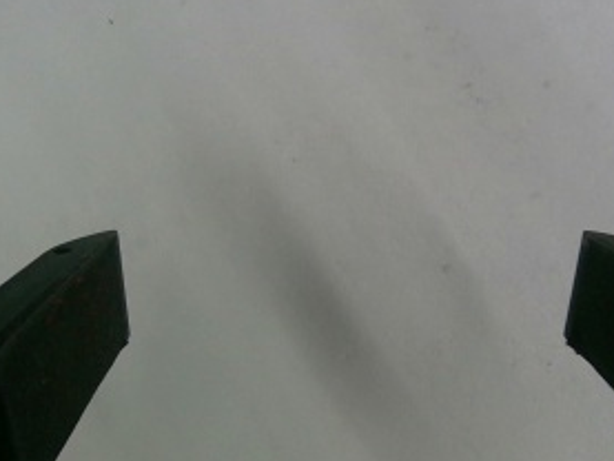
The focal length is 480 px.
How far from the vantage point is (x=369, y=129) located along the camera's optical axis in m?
0.15

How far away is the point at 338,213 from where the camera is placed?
157 mm

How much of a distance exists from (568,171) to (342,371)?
0.10 metres

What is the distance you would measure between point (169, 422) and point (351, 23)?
14.6cm

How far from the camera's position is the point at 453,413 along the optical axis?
0.506ft

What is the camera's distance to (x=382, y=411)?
157mm

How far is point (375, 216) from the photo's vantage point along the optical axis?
0.16 metres

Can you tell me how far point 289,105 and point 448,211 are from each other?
62 mm

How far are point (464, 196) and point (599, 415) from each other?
0.08 metres

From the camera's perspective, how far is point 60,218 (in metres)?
0.17

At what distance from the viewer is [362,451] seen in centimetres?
15.7

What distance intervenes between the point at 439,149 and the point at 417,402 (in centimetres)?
8.1

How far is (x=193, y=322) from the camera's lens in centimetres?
16.2

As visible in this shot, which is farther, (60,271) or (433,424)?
(433,424)

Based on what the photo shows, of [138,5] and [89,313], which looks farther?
[138,5]

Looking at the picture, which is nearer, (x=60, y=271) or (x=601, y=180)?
(x=60, y=271)

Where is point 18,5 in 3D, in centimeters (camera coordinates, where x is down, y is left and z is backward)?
(-7.9, 10.1, -16.5)

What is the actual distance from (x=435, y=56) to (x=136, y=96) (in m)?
0.10

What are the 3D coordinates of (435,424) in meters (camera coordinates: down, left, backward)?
(0.062, -0.041, -0.155)

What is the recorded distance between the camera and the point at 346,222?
157 millimetres

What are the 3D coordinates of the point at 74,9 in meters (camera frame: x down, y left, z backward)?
(-0.076, 0.081, -0.163)
